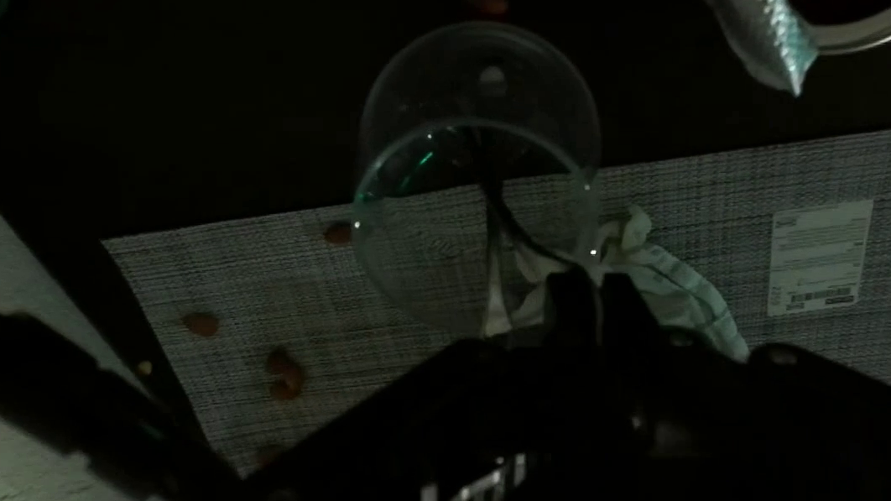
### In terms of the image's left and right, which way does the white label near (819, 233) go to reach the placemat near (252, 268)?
left

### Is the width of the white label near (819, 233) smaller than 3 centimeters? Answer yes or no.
No

